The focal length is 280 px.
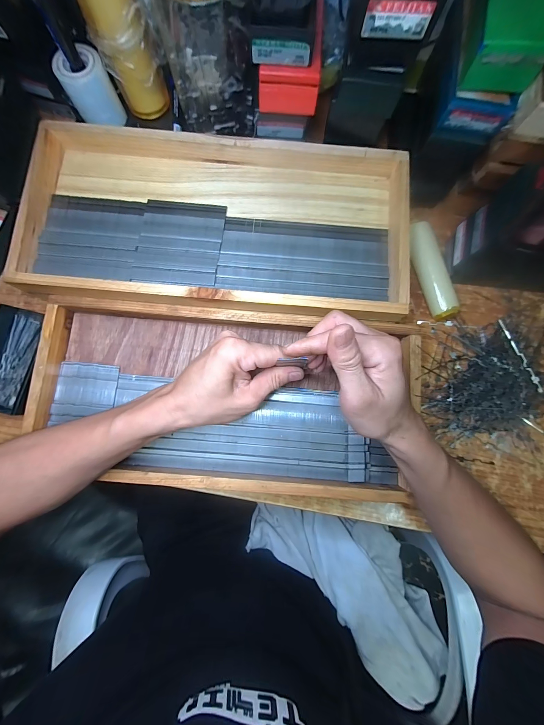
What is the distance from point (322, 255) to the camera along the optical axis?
1.070 ft

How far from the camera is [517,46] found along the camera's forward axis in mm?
237

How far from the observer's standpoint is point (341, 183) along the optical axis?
13.47 inches

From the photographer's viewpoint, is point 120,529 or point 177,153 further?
point 120,529

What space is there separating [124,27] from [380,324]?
0.403 meters

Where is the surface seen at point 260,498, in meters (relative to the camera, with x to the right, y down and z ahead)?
(-0.013, 0.158, 0.320)

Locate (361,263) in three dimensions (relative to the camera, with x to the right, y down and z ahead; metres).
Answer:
(0.106, -0.117, 0.328)

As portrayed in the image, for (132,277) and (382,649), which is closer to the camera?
(132,277)

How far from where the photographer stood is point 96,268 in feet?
1.050

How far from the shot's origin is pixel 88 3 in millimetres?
265

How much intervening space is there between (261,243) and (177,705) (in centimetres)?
41.8

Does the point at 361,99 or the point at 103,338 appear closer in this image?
the point at 361,99

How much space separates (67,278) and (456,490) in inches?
17.12

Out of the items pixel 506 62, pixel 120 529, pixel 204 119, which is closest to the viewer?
pixel 506 62

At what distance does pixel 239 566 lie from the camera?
1.327 feet

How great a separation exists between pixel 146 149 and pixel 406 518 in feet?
1.779

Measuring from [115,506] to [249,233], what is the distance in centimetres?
70.7

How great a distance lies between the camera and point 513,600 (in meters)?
0.253

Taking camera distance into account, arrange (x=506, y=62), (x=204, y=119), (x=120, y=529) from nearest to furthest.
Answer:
(x=506, y=62)
(x=204, y=119)
(x=120, y=529)

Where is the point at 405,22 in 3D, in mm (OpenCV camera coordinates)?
(107, -273, 222)

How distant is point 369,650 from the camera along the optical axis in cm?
42.7

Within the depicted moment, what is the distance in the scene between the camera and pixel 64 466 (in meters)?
0.241

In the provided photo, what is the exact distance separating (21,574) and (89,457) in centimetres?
62.9
